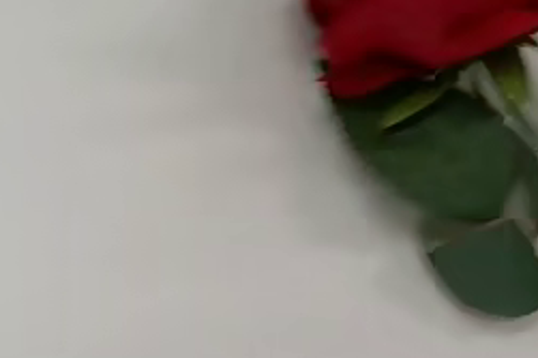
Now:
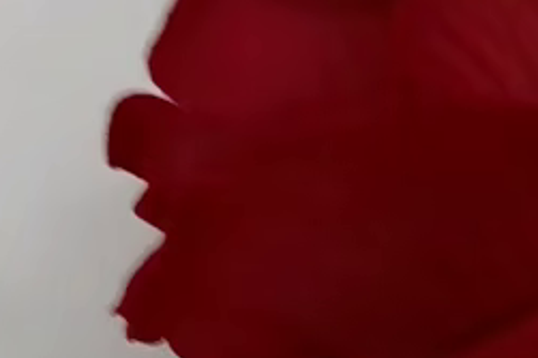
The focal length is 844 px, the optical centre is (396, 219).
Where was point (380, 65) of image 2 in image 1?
out of view
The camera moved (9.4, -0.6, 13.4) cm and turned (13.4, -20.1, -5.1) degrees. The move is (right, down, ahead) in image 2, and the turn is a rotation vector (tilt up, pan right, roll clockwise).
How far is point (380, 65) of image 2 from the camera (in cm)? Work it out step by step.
In image 1: out of view, so can't triangulate
Depth by eye ~ 8.0 cm
